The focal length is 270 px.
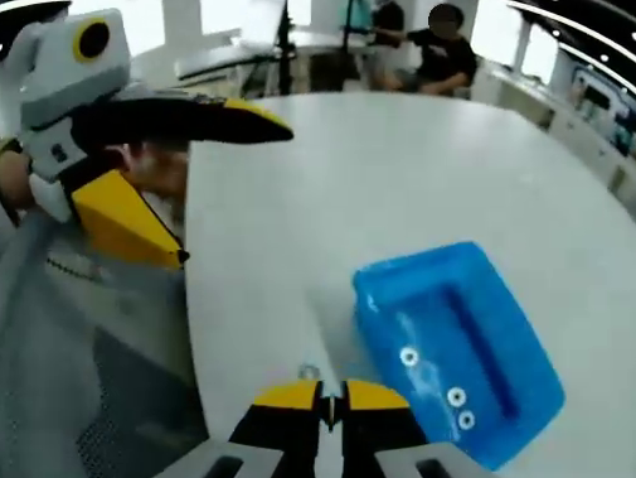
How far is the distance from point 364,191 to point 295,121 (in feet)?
0.803

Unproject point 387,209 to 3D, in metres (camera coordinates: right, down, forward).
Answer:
(0.083, -0.035, 0.312)

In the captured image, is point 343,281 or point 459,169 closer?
point 343,281

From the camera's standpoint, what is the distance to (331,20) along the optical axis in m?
2.888

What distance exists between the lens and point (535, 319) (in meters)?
0.208

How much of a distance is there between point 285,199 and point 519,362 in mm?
299

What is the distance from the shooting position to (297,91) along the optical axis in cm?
234.8

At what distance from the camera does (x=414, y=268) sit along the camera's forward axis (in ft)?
0.665

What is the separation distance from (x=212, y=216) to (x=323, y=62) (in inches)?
97.61

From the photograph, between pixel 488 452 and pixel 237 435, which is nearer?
pixel 237 435

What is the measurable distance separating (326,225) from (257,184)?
115 millimetres

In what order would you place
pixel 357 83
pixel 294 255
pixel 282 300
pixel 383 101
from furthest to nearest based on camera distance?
pixel 357 83 > pixel 383 101 > pixel 294 255 > pixel 282 300

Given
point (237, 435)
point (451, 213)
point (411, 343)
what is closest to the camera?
point (237, 435)

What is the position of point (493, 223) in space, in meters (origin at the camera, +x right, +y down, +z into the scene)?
(0.237, -0.023, 0.306)

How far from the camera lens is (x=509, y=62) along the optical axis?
3.215 metres

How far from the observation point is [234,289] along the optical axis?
0.232 meters

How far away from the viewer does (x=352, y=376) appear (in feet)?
0.601

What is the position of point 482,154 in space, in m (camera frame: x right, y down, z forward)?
(0.332, -0.175, 0.447)

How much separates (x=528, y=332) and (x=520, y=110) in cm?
335.9

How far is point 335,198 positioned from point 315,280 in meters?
0.121

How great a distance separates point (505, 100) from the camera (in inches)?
82.66

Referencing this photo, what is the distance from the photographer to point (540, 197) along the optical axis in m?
0.368

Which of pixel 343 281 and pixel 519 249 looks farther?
pixel 519 249
